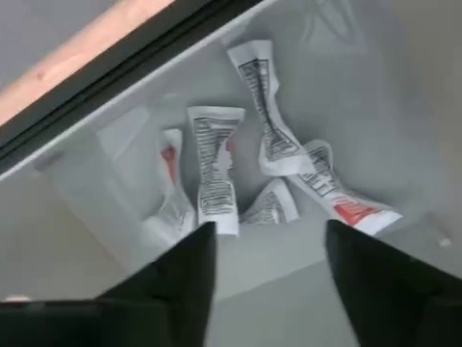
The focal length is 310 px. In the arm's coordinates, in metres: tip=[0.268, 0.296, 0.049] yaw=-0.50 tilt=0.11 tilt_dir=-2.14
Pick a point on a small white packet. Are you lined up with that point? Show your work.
Small white packet: at (283, 157)
Spot straight below the gripper: (262, 174)
Error right in the image ≈ 0.009 m
Error up in the image ≈ 0.008 m
Image right, in the arm's axes = (cos(yaw), sin(yaw)) = (cos(-0.50), sin(-0.50)) = (0.878, -0.479)
Image up, in the arm's axes = (-sin(yaw), cos(yaw)) = (0.479, 0.878)
Move = error right · image right + error up · image up = 0.009 · (0.878, -0.479) + 0.008 · (0.479, 0.878) = (0.012, 0.003) m
Goal = tip + move = (0.268, 0.296) + (0.012, 0.003) = (0.280, 0.299) m
Length of the move = √(0.012² + 0.003²) = 0.012 m
Lined up (within 0.02 m)? 0.012 < 0.02, so yes
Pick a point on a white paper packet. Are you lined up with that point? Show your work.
White paper packet: at (272, 210)
Spot straight below the gripper: (262, 174)
Error right in the image ≈ 0.006 m
Error up in the image ≈ -0.022 m
Image right, in the arm's axes = (cos(yaw), sin(yaw)) = (cos(-0.50), sin(-0.50)) = (0.878, -0.479)
Image up, in the arm's axes = (-sin(yaw), cos(yaw)) = (0.479, 0.878)
Move = error right · image right + error up · image up = 0.006 · (0.878, -0.479) + (-0.022) · (0.479, 0.878) = (-0.005, -0.022) m
Goal = tip + move = (0.268, 0.296) + (-0.005, -0.022) = (0.263, 0.274) m
Length of the move = √((-0.005)² + (-0.022)²) = 0.023 m
Lined up (within 0.02 m)? 0.023 ≥ 0.02, so no
